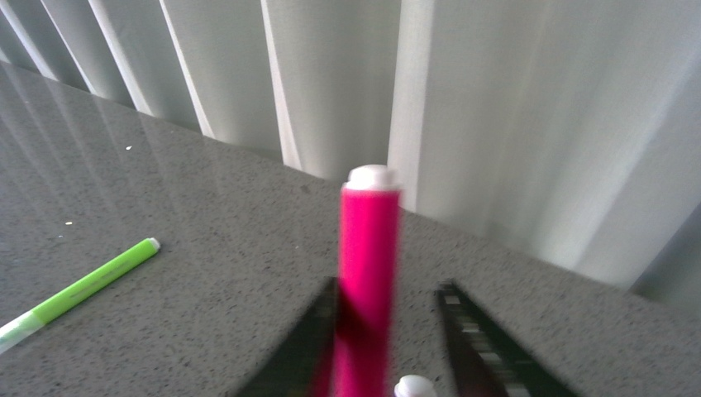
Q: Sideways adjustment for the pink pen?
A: 3 mm to the left
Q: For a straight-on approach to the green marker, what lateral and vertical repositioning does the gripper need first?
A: 236 mm to the left; 144 mm down
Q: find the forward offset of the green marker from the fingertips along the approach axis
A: about 136 mm
